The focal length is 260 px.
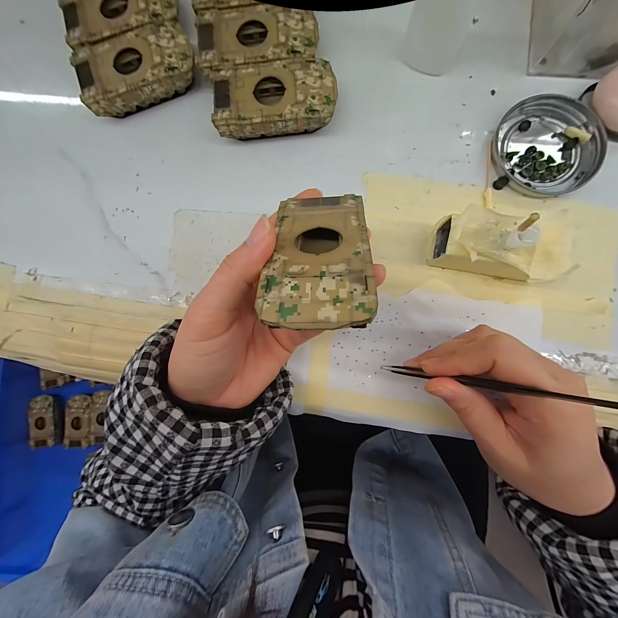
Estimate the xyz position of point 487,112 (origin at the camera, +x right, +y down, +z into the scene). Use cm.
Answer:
(14.7, -16.2, 21.4)

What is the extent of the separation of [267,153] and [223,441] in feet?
0.73

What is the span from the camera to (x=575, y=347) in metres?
0.20

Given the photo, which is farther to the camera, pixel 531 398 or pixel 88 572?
pixel 88 572

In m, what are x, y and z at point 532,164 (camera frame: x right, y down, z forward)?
(0.178, -0.115, 0.207)

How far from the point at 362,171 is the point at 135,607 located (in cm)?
31.3

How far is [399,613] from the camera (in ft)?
0.54

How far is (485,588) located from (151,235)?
37.1 cm

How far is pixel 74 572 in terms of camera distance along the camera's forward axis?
6.57 inches

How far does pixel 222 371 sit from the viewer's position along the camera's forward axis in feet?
0.45

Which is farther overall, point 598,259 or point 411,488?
point 411,488

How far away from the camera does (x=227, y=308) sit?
12.4 centimetres

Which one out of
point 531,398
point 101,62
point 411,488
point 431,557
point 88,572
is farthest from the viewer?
point 411,488

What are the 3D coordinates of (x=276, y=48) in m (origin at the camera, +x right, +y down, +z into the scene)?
(-0.026, -0.205, 0.205)

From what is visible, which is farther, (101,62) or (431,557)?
(101,62)

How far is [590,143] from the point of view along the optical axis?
8.11 inches

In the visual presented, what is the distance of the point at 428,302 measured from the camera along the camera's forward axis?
0.678ft

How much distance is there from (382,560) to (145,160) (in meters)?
0.38

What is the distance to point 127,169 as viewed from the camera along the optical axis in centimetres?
23.1

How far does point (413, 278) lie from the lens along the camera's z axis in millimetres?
209

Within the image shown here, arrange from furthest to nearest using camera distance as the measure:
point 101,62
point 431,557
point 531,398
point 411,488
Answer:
point 411,488 > point 101,62 > point 431,557 > point 531,398

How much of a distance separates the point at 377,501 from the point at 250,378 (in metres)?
0.19

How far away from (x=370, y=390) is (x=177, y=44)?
324mm
